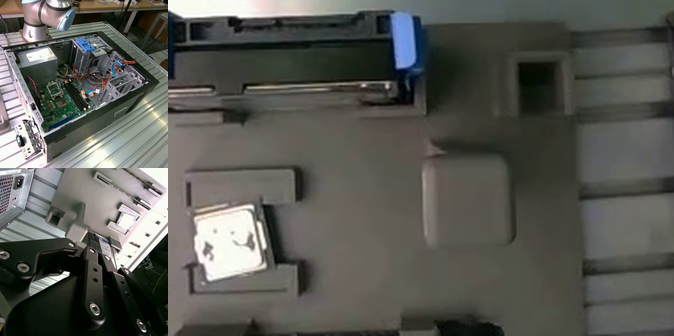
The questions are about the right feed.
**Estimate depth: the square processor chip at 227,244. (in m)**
0.342 m

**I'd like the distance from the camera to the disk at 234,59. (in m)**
0.211 m

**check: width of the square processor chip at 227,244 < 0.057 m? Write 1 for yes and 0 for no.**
1

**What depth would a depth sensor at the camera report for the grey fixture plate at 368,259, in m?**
0.356 m

